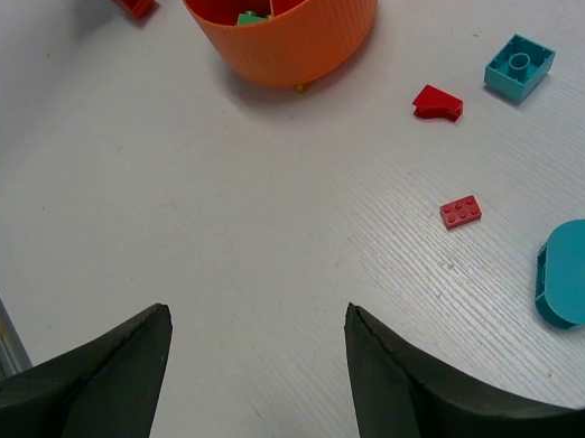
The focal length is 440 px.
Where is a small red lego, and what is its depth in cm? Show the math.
Position in the image: (461, 212)
Edges: (442, 218), (477, 206)
Size in pixels = √((477 - 442)² + (218 - 206)²) = 37 px
Physical size ≈ 2.4 cm
Distance from the camera = focal length · physical size / size in pixels = 440 · 2.4 / 37 = 28.5 cm
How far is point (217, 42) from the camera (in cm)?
34.2
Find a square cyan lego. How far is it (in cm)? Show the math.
Position in the image: (520, 66)
Edges: (501, 51), (537, 83)
Size in pixels = √((537 - 501)² + (83 - 51)²) = 48 px
Physical size ≈ 3.5 cm
Distance from the camera = focal length · physical size / size in pixels = 440 · 3.5 / 48 = 32.1 cm
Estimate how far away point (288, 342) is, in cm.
33.9
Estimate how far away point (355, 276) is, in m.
0.33
